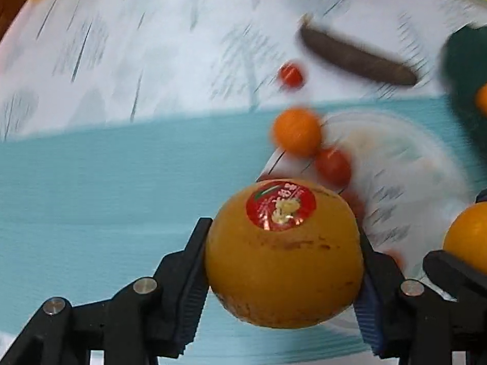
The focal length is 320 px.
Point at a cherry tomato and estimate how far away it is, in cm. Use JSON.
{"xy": [334, 168], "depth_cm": 24.4}
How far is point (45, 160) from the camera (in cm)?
27.4
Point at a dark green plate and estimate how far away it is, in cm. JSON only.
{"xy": [483, 54], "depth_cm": 32.7}
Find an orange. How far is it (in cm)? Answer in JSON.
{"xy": [483, 236], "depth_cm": 9.8}
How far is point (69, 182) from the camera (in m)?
0.263
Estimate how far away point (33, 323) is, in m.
0.055
